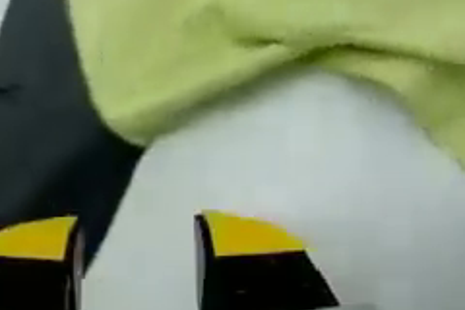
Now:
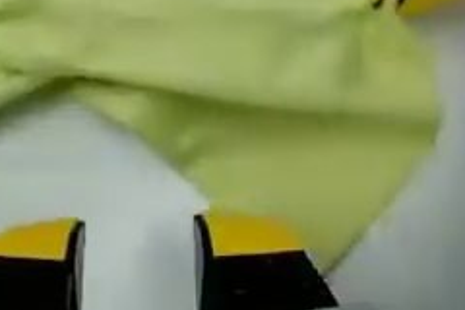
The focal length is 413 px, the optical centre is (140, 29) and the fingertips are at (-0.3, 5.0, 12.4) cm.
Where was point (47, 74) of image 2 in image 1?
[307, 44]
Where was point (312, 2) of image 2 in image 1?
out of view
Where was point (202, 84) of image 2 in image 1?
[461, 54]
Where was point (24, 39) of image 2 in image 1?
[280, 6]
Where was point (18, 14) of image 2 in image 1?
out of view
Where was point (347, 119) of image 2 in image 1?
out of view
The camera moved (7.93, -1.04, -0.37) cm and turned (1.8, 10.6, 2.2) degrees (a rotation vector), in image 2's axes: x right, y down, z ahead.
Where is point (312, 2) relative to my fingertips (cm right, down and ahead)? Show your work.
In image 1: out of view, so can't triangulate
Depth by eye ≈ 15.6 cm
Right of the camera ≈ 6.9 cm
Down from the camera ≈ -1.1 cm
Offset = (right, down, depth) - fingertips = (6.9, -1.1, 15.6) - (-0.3, 5.0, 12.4) = (7.2, -6.1, 3.2) cm
Between the fingers? no
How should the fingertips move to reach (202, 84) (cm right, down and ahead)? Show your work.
In image 1: (461, 54)
Lens distortion: too large to triangulate
Depth by eye ≈ 14.5 cm
Right of the camera = (x - centre x) * depth / focal length = (202 - 140) * 14.5 / 413 = 2.2 cm
Down from the camera = (y - centre y) * depth / focal length = (84 - 29) * 14.5 / 413 = 1.9 cm
Offset = (right, down, depth) - fingertips = (2.2, 1.9, 14.5) - (-0.3, 5.0, 12.4) = (2.5, -3.1, 2.1) cm
Between the fingers? no
